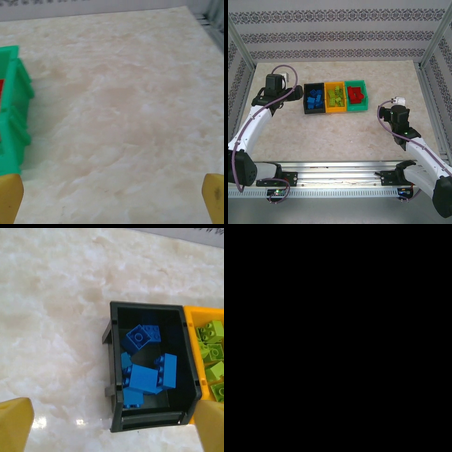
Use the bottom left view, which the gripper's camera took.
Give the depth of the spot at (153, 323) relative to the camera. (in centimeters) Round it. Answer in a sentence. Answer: The camera depth at the spot at (153, 323) is 33 cm.
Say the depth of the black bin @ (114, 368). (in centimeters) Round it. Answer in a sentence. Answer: Relative to the camera, the black bin @ (114, 368) sits at a depth of 24 cm.
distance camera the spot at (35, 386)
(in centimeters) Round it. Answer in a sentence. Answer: The camera is separated from the spot at (35, 386) by 28 cm.
